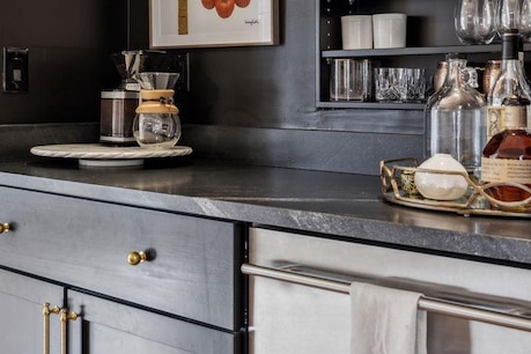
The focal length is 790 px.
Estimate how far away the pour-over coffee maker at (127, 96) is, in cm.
222.3
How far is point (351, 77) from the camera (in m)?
1.990
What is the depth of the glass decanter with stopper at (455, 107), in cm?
152.3
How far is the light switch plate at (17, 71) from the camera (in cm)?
225.2
